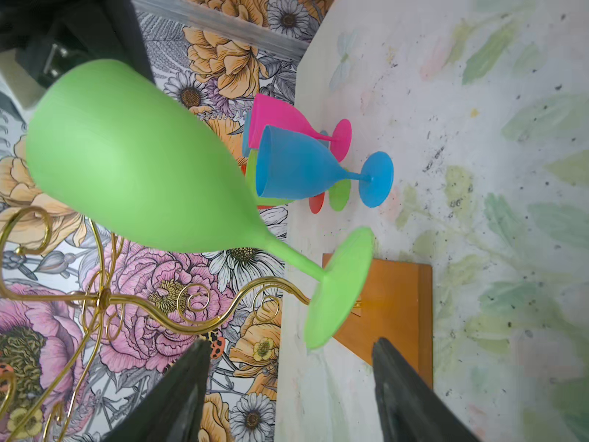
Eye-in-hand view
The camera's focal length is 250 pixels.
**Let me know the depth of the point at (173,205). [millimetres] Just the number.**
122

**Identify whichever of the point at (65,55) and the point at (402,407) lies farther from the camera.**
point at (65,55)

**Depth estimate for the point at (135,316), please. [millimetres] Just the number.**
607

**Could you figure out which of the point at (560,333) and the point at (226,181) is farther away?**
point at (560,333)

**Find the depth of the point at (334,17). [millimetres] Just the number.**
528

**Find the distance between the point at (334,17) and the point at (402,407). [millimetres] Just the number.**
650

